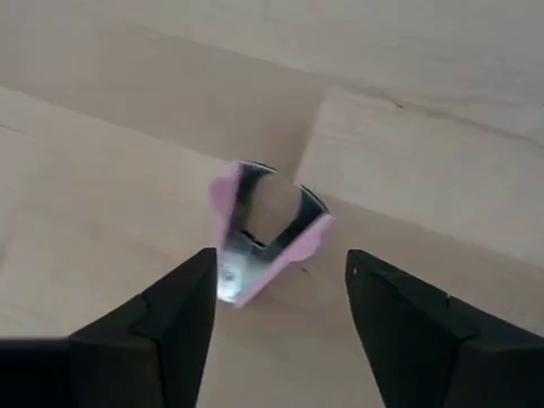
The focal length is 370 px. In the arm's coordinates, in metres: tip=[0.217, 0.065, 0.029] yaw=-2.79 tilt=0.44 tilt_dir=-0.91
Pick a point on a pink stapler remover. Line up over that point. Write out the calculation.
Pink stapler remover: pixel (264, 231)
Where the gripper would land: (290, 257)
Error right in the image ≈ -0.010 m
Error up in the image ≈ 0.009 m
Image right, in the arm's axes = (cos(yaw), sin(yaw)) = (cos(-2.79), sin(-2.79)) = (-0.939, -0.344)
Image up, in the arm's axes = (-sin(yaw), cos(yaw)) = (0.344, -0.939)
Move = error right × image right + error up × image up = -0.010 × (-0.939, -0.344) + 0.009 × (0.344, -0.939) = (0.012, -0.005) m
Goal = tip + move = (0.217, 0.065) + (0.012, -0.005) = (0.229, 0.060) m
Distance to move = √(0.012² + (-0.005)²) = 0.013 m
Lined up to begin with (within 0.02 m)? 0.013 < 0.02, so yes
